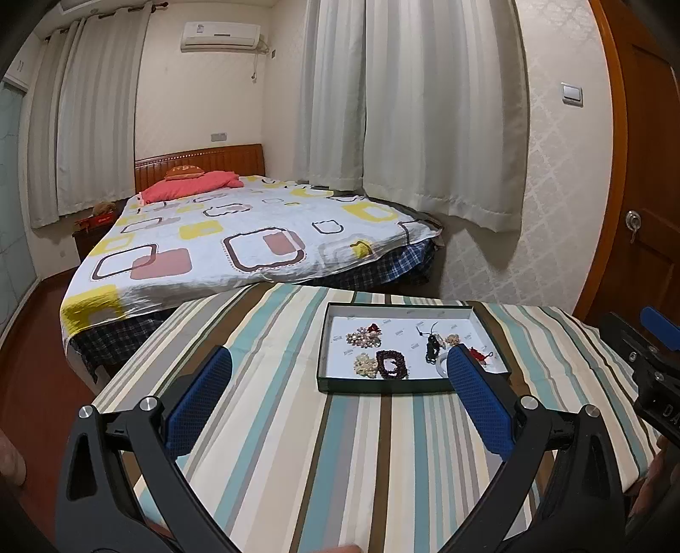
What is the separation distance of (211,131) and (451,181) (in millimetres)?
2398

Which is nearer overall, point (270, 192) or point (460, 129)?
point (460, 129)

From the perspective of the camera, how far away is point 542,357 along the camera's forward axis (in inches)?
16.35

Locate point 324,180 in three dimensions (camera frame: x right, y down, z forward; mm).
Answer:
(-102, -596, 1587)

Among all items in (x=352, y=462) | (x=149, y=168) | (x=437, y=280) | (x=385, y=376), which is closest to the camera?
(x=352, y=462)

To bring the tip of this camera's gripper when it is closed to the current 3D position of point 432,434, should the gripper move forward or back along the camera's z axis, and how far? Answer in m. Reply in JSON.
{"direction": "forward", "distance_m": 0.172}

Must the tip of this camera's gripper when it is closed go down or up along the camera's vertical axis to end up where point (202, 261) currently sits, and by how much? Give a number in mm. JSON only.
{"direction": "up", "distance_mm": 74}

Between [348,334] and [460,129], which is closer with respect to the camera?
[348,334]

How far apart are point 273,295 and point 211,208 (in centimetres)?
91.9

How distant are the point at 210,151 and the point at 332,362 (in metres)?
2.596

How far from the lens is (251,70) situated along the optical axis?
2.094m

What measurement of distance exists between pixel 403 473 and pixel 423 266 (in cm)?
108.8

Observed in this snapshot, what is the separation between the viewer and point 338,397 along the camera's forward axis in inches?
14.50

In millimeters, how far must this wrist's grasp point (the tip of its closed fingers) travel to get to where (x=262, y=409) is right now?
287

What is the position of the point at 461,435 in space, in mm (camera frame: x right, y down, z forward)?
(174, 230, 294)

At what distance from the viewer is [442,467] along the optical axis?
252 millimetres

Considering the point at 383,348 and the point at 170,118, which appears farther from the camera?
the point at 170,118

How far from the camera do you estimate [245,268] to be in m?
0.725

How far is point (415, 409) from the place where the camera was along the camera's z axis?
0.346 m

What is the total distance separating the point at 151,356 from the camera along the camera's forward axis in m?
0.398

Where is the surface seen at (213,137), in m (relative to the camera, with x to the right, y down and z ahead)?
(-1.304, -1.420, 2.212)

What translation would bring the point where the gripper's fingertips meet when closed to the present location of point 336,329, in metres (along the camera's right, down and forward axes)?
(-0.007, 0.075, 0.391)

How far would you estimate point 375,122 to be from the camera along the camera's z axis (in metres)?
1.162

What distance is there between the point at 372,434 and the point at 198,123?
2872 millimetres

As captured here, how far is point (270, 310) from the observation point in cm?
57.5

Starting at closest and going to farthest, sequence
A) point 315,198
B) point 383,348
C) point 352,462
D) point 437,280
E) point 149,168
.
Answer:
point 352,462 < point 383,348 < point 437,280 < point 315,198 < point 149,168

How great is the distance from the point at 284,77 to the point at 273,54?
0.471 m
